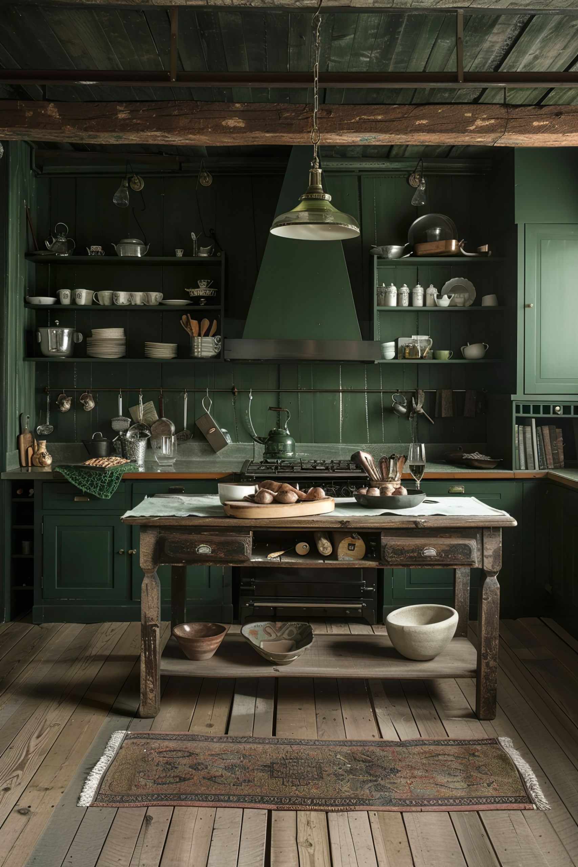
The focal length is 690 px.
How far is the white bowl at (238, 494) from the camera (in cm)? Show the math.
Opposite edges: (218, 493), (258, 487)
Actual size ~ 17.5 cm
Size in the image = sqrt((258 - 218)**2 + (493 - 487)**2) = 40 px
Distance = focal length * actual size / size in the image = 690 * 17.5 / 40 = 301.9 cm
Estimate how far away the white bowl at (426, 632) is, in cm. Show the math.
Opposite edges: (385, 621), (458, 621)
Actual size ~ 31.6 cm
Size in the image = 458 - 385 = 73 px
Distance = focal length * actual size / size in the image = 690 * 31.6 / 73 = 298.7 cm
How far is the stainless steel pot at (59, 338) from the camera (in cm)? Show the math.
Opposite edges: (36, 338), (82, 338)
Actual size ~ 31.9 cm
Size in the image = 82 - 36 = 46 px
Distance = focal length * actual size / size in the image = 690 * 31.9 / 46 = 478.5 cm
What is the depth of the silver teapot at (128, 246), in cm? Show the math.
Opposite edges: (112, 245), (148, 246)
Actual size ~ 25.6 cm
Size in the image = sqrt((148 - 112)**2 + (246 - 245)**2) = 36 px
Distance = focal length * actual size / size in the image = 690 * 25.6 / 36 = 490.7 cm
